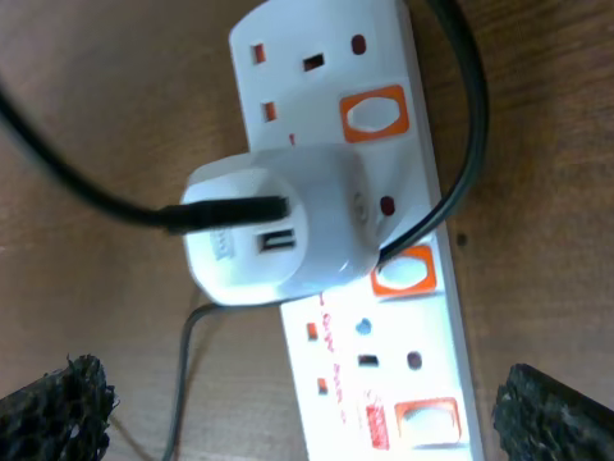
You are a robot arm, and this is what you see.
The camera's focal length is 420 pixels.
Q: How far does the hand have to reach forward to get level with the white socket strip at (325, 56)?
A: 8.7 cm
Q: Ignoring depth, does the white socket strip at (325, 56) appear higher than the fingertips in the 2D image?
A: Yes
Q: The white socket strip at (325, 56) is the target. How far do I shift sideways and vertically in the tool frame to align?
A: Right: 0.6 cm; up: 6.6 cm
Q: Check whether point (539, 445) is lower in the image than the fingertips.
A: Yes
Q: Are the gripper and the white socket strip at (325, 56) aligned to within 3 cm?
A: No
